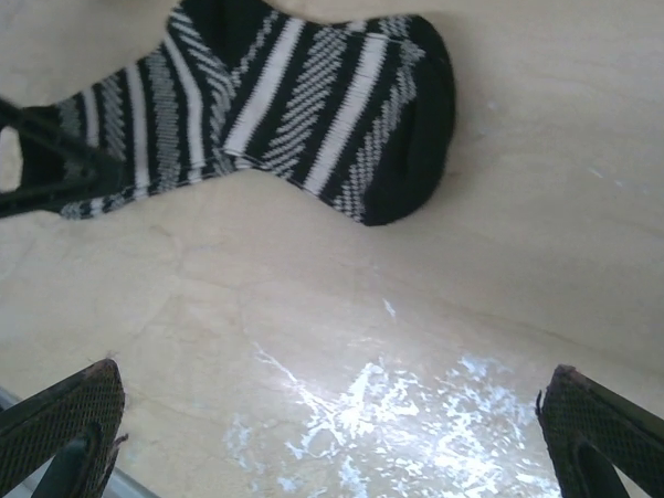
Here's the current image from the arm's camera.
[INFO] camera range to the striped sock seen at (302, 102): 8.4 in
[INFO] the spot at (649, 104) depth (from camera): 6.2 in
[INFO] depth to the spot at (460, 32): 7.5 in
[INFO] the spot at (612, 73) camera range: 6.4 in
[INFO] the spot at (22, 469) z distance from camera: 2.5 in
